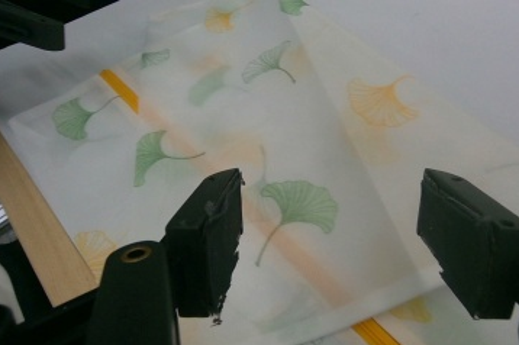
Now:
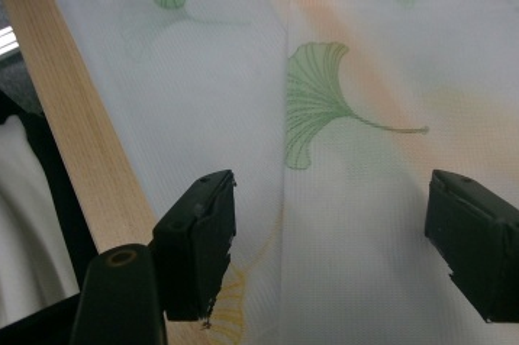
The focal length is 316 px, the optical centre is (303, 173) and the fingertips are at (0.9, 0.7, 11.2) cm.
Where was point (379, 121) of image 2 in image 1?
[180, 156]
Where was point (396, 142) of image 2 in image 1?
[189, 162]
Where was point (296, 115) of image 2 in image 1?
[139, 164]
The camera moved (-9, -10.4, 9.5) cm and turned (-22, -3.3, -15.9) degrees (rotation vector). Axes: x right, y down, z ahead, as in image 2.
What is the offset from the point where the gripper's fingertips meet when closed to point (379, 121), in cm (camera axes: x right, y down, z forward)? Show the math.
Match in image 1: (180, 156)
Lens distortion: small
Without the rotation = (180, 156) rotated by (22, 3.3, 15.9) degrees = (215, -7)
Parallax in x = 215 - 379 = -164 px
Pixels from centre = 215 - 303 = -88 px
Depth = (focal length * move right - pixels from centre * move ahead) / parallax = (316 * (-9) - (-88) * 9.5) / (-164) = (-2844 - (-836)) / (-164) = -2008 / (-164) = 12.2 cm
Right of the camera = (x - centre x) * depth / focal length = (379 - 303) * 12.2 / 316 = 2.9 cm
Down from the camera = (y - centre y) * depth / focal length = (121 - 173) * 12.2 / 316 = -2.0 cm
From the fingertips = (right, down, depth) - fingertips = (2.9, -2.0, 12.2) - (0.9, 0.7, 11.2) = (2.0, -2.7, 1.0) cm
Between the fingers? no
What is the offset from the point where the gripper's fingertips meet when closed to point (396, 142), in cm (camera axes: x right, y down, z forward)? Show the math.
Match in image 1: (189, 162)
Lens distortion: small
Without the rotation = (189, 162) rotated by (22, 3.3, 15.9) degrees = (224, 3)
Parallax in x = 224 - 396 = -172 px
Pixels from centre = 224 - 303 = -79 px
Depth = (focal length * move right - pixels from centre * move ahead) / parallax = (316 * (-9) - (-79) * 9.5) / (-172) = (-2844 - (-750.5)) / (-172) = -2093.5 / (-172) = 12.2 cm
Right of the camera = (x - centre x) * depth / focal length = (396 - 303) * 12.2 / 316 = 3.6 cm
Down from the camera = (y - centre y) * depth / focal length = (142 - 173) * 12.2 / 316 = -1.2 cm
From the fingertips = (right, down, depth) - fingertips = (3.6, -1.2, 12.2) - (0.9, 0.7, 11.2) = (2.7, -1.9, 1.0) cm
Between the fingers? maybe
